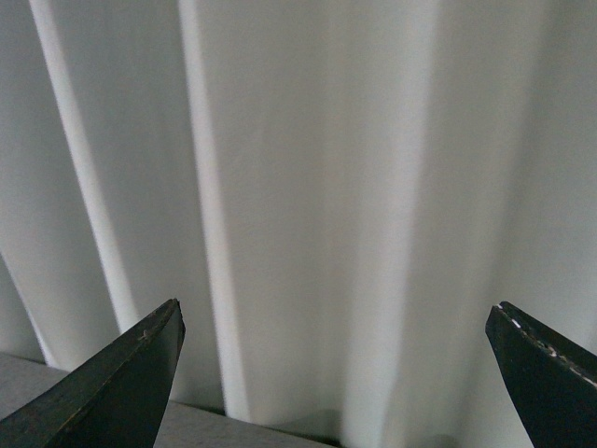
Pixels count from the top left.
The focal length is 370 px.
- Give the depth of point column 309, row 361 relative to the camera.
- About 49 centimeters.
- In this picture, how far from the camera is point column 265, row 129?
- About 35 centimeters.
- Which has more distance from the camera: point column 20, row 287 or point column 372, row 31?
- Point column 20, row 287.
- Determine the distance from point column 201, row 259 to point column 265, row 129.
- About 16 centimeters.
- Please tell me the depth of point column 110, row 422 as seen from the camera.
- About 7 centimeters.
- What's the camera's distance to point column 201, row 259?
- About 40 centimeters.
- Compute the depth of point column 328, row 219 in camera coordinates.
- About 38 centimeters.
